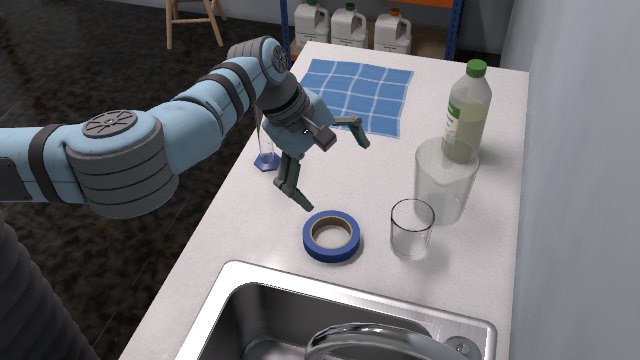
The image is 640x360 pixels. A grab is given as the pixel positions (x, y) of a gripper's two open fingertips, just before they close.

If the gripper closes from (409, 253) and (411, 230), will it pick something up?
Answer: Yes

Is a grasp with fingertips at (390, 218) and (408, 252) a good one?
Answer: Yes

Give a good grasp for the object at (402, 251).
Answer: [[384, 231], [432, 243]]

